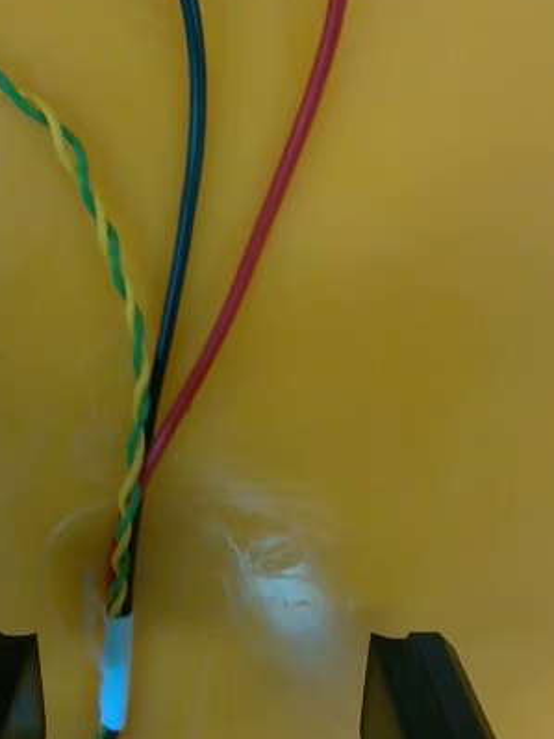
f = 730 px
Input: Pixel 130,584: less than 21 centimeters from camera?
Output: Yes.
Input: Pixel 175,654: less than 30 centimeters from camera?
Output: Yes.
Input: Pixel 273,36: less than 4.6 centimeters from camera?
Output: No.
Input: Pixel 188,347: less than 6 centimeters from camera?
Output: No.
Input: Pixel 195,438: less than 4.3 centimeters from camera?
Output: No.
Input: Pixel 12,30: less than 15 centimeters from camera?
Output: Yes.
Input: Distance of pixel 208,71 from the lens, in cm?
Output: 7.9 centimeters.
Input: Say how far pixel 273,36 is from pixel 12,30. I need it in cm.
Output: 2.9 centimeters.
